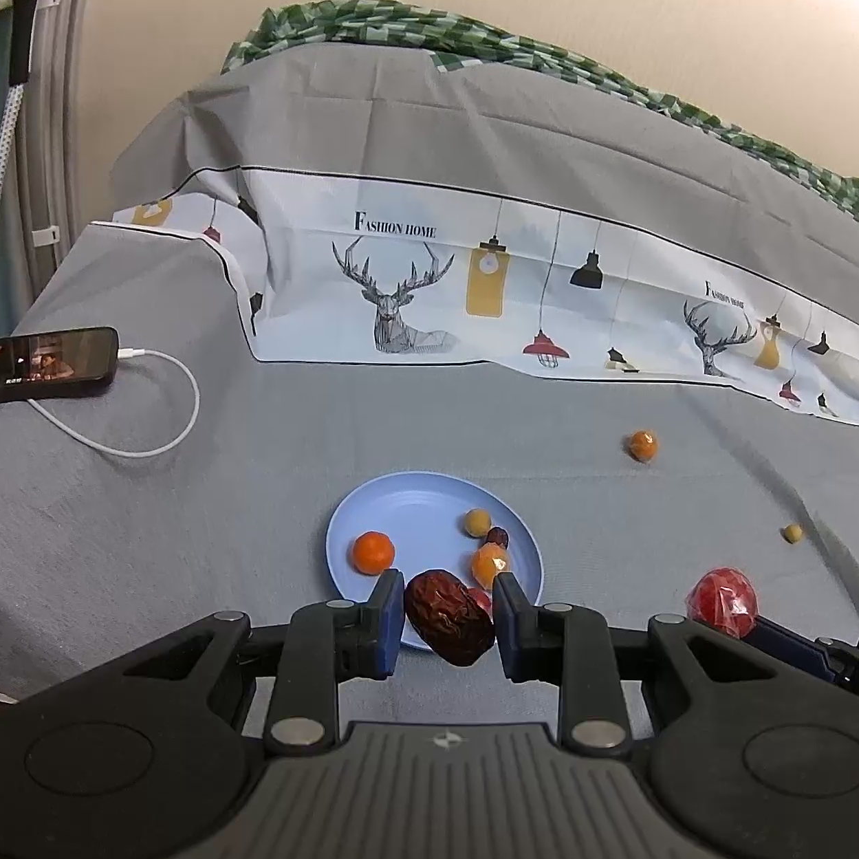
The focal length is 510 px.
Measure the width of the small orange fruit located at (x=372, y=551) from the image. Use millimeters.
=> 37 millimeters wide.
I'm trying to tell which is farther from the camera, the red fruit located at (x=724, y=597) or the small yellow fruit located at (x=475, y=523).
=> The small yellow fruit sits farther back.
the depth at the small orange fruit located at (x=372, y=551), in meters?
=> Roughly 0.428 meters.
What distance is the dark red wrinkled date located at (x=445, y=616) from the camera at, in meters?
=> The camera is 0.127 meters from the dark red wrinkled date located at (x=445, y=616).
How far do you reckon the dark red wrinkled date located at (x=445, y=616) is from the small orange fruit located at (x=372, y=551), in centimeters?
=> roughly 31.1 centimeters
